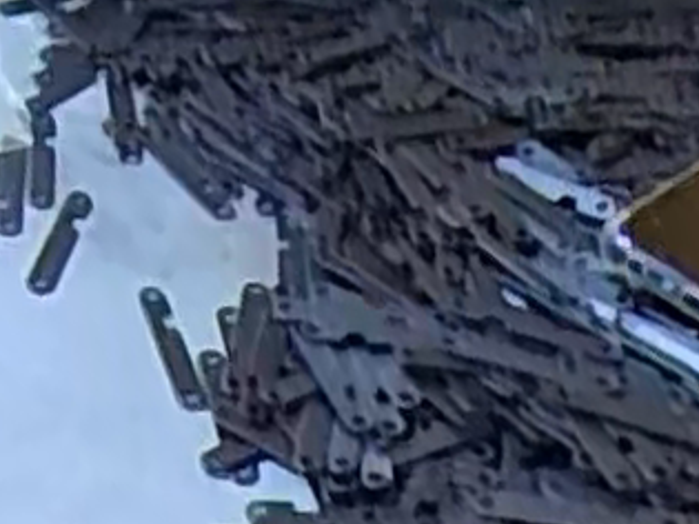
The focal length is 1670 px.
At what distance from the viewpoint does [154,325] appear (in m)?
0.496

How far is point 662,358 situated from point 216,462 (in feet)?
0.427

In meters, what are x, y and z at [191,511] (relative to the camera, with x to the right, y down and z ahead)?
(-0.041, 0.065, 0.432)

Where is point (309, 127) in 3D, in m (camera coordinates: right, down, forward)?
(-0.014, -0.046, 0.569)

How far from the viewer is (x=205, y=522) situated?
43.1 centimetres

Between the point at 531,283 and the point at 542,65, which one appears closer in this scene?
the point at 531,283

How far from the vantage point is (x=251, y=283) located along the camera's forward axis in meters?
0.508

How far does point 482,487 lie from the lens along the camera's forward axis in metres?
0.443

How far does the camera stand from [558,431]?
455mm

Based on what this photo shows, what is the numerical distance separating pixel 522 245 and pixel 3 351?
16.8 centimetres

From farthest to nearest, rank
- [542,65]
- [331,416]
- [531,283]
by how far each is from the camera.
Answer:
[542,65] > [531,283] > [331,416]

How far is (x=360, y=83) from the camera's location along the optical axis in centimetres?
58.8

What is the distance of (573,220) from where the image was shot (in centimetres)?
53.4

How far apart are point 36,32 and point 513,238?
0.644 ft

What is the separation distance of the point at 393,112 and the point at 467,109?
0.081ft

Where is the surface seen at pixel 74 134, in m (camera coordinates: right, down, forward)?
(-0.094, -0.044, 0.563)

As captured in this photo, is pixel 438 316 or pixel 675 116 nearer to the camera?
pixel 438 316

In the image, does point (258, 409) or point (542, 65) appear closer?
point (258, 409)

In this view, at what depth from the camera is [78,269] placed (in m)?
0.506

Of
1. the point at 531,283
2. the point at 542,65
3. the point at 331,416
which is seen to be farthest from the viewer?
the point at 542,65

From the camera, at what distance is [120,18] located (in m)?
0.615

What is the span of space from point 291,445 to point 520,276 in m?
0.100
